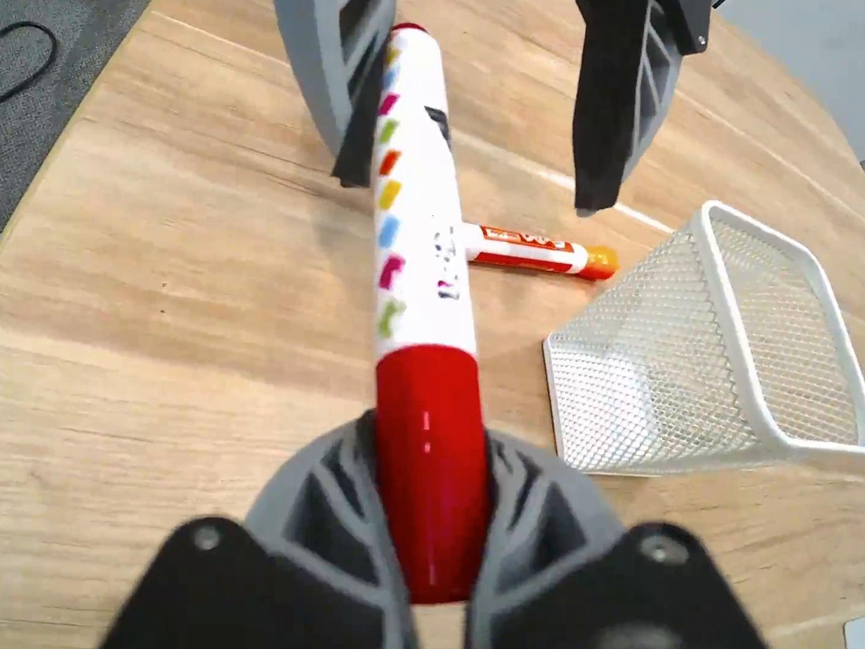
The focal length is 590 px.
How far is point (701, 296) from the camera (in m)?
0.208
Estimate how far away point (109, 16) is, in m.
1.158
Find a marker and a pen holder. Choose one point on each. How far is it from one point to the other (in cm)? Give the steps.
Marker: pixel (431, 443), depth ~ 8.5 cm
Pen holder: pixel (712, 359), depth ~ 19.9 cm
Gap in the image plane ~ 9.7 cm
Depth gap = 19.9 - 8.5 = 11.4 cm
Straight-line distance = sqrt(gap in the image plane**2 + depth gap**2) = sqrt(9.7**2 + 11.4**2) = 15.0 cm
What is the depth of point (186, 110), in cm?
24.8
